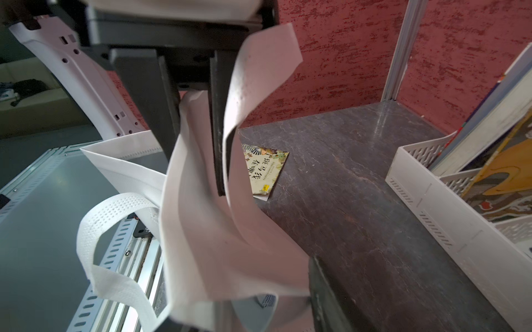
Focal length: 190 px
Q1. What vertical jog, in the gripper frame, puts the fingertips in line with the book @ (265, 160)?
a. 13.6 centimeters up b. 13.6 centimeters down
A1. b.

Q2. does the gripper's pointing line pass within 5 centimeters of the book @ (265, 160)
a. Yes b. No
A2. b.

